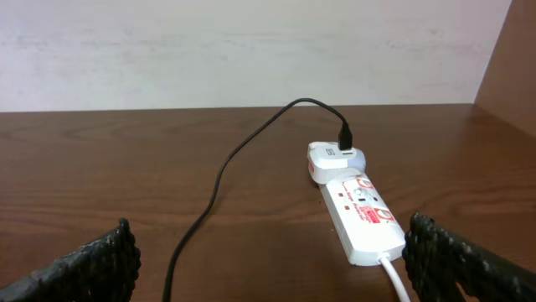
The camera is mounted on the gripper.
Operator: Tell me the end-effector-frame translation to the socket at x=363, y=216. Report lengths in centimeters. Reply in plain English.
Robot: Measured from the fingertips in the gripper's frame, the socket at x=363, y=216 lies 10.4 centimetres right, 11.4 centimetres down and 16.4 centimetres forward.
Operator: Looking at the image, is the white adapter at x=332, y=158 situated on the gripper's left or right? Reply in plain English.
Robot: Relative to the gripper, the white adapter at x=332, y=158 is on the right.
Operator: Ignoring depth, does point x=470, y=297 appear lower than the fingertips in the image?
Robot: Yes.
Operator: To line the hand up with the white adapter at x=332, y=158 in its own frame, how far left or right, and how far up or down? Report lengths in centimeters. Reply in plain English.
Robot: The sideways and vertical offset from the gripper's axis to the white adapter at x=332, y=158 is 8.2 centimetres right and 7.8 centimetres down.
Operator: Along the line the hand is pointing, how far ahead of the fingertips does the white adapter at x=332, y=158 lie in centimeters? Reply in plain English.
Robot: Measured along the approach axis, the fingertips are short of the white adapter at x=332, y=158 by 23.0 centimetres.
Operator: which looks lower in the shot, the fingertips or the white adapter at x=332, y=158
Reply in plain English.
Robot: The fingertips are lower in the shot.
